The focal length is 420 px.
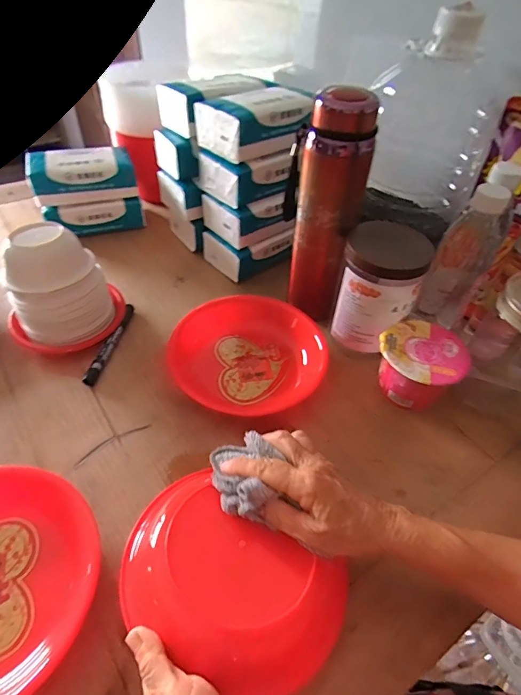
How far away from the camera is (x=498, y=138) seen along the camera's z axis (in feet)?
1.745

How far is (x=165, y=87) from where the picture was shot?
0.582 m

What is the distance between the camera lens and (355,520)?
1.049 ft

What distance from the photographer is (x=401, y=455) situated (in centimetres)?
45.8

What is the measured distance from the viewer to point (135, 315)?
0.584 metres

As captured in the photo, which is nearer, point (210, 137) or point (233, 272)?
point (210, 137)

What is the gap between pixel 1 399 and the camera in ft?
1.582

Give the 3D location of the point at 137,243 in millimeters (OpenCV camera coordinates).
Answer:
(-208, -175, 703)

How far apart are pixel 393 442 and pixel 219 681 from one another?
11.13 inches

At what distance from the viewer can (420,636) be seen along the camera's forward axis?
0.347 metres

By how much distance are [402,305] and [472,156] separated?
10.10 inches

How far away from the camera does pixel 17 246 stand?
1.522ft

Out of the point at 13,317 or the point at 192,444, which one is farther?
the point at 13,317

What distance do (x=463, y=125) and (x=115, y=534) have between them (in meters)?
0.647

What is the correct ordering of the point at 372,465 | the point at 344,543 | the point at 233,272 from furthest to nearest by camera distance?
the point at 233,272 > the point at 372,465 > the point at 344,543

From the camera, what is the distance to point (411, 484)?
43.7 centimetres

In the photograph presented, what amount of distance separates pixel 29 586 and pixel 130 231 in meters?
0.543

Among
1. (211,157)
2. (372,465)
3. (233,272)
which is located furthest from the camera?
(233,272)

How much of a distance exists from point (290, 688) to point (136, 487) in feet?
0.717

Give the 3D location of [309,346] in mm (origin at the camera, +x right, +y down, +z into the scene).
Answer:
(62, -1, 526)

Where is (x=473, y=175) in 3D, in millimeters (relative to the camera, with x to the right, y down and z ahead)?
(285, -230, 556)

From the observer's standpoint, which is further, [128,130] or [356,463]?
[128,130]

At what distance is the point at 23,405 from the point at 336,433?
360 millimetres
